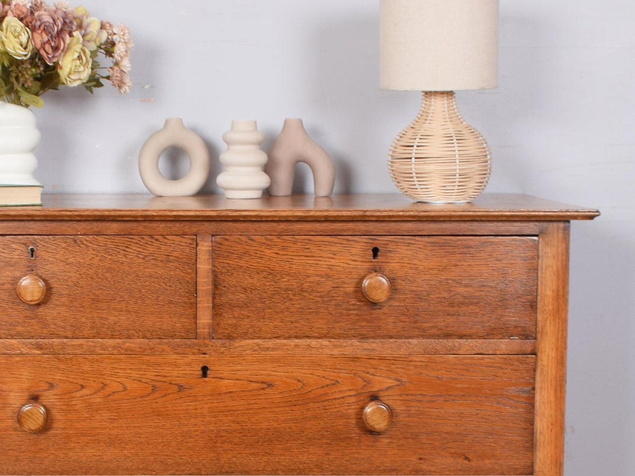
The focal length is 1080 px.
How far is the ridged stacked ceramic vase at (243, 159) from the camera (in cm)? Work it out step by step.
Edges: (243, 120), (243, 199)
True span ≈ 16.0 cm
Apparent span = 199 − 120 = 79 px
Distance = focal length × true span ÷ apparent span = 1080 × 16.0 ÷ 79 = 218.7 cm
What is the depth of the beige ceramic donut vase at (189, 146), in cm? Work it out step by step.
Edges: (174, 118), (174, 196)
True span ≈ 16.2 cm
Apparent span = 196 − 118 = 78 px
Distance = focal length × true span ÷ apparent span = 1080 × 16.2 ÷ 78 = 224.3 cm
